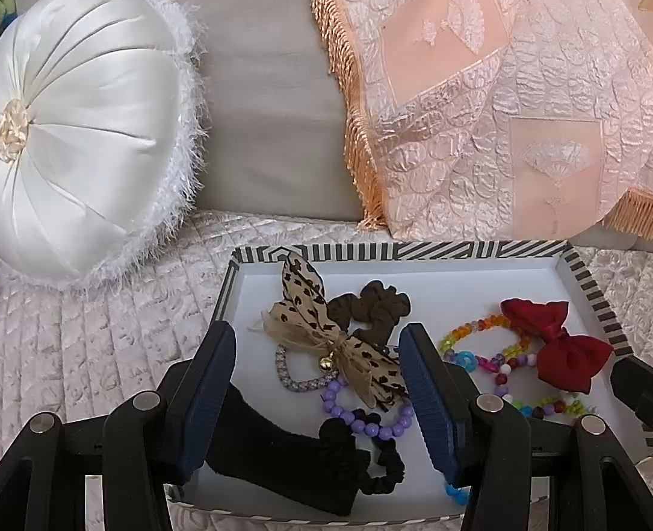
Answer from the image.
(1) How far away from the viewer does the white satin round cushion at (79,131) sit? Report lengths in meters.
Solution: 0.272
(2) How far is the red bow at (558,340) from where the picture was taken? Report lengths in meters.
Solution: 0.241
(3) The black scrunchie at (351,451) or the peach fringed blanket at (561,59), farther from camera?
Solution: peach fringed blanket
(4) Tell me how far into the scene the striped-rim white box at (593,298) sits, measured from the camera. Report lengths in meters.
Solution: 0.268
